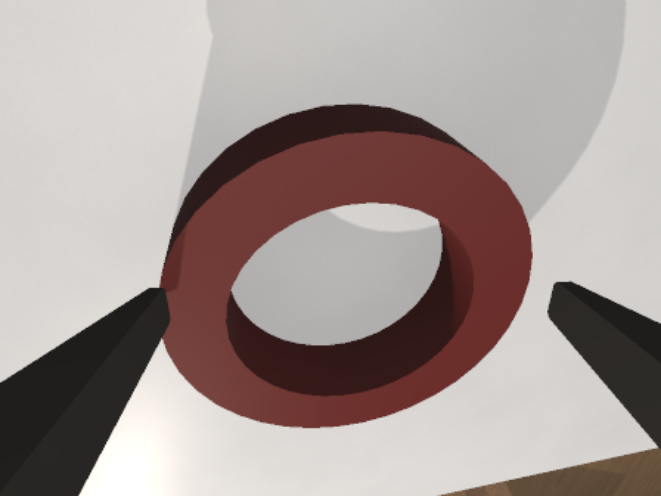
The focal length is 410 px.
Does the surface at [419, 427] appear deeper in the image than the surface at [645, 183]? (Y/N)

Y.

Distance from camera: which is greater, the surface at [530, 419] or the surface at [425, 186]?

surface at [530, 419]

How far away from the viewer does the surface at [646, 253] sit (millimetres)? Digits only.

170

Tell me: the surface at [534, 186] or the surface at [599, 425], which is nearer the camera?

surface at [534, 186]

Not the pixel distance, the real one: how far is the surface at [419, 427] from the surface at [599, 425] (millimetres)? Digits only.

116

